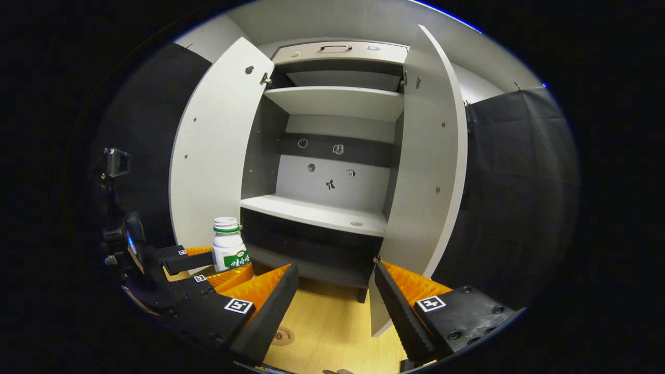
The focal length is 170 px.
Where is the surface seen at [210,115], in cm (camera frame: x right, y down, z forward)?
(-30.1, -21.0, 28.2)

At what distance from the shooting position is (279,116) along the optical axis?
0.612 m

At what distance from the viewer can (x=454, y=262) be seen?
779 millimetres

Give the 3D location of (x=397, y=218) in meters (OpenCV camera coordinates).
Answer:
(0.141, 0.068, 0.345)

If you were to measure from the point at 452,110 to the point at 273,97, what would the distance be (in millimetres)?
589

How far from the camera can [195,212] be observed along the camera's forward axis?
307 millimetres

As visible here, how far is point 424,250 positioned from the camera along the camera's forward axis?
0.180 meters

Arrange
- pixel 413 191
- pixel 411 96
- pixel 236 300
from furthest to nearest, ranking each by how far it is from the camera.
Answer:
pixel 411 96, pixel 413 191, pixel 236 300

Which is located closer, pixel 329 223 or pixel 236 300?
pixel 236 300

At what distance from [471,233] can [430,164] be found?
3.030 ft

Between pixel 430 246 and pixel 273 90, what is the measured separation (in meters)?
0.646

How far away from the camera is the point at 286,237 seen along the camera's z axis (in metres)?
0.712

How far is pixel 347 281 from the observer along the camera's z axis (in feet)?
1.536

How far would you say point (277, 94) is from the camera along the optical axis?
471mm

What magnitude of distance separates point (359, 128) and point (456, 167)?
1.896ft

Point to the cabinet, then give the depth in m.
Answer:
(332, 156), 0.681 m

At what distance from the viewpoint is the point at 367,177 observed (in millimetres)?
665

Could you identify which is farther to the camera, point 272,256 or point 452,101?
point 272,256
